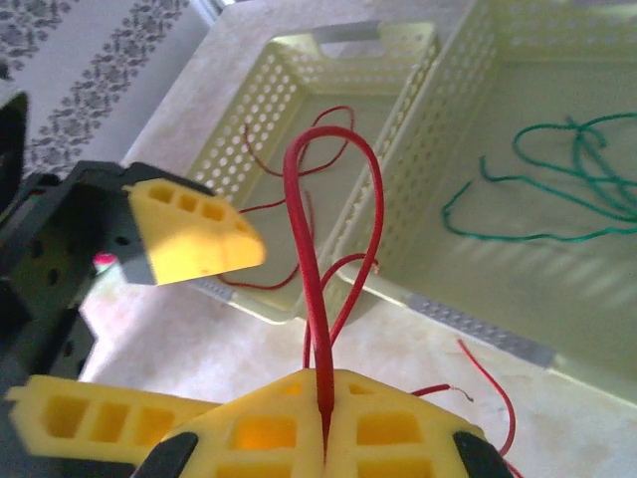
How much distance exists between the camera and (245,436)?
0.234 feet

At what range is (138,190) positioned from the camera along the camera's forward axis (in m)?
0.169

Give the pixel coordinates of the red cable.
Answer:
(308, 247)

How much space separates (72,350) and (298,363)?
0.695 ft

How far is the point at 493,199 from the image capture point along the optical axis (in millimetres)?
325

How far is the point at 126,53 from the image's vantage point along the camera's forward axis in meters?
0.694

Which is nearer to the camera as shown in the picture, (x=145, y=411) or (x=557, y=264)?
(x=145, y=411)

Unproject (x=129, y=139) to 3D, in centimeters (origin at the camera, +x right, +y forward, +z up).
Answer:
(-35.5, 73.0, 19.4)

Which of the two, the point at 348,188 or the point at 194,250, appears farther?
the point at 348,188

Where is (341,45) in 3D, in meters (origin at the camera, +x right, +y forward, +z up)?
(0.026, 0.435, 0.221)

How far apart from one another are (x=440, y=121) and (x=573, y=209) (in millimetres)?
124

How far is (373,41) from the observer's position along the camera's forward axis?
0.416 m

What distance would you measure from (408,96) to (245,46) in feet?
1.434

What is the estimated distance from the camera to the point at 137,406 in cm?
11.2

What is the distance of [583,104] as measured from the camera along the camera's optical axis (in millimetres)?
324

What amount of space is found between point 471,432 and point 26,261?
0.142 meters

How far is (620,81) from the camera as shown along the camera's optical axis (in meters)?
0.318

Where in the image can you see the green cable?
[557,190]

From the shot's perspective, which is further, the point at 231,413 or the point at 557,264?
the point at 557,264
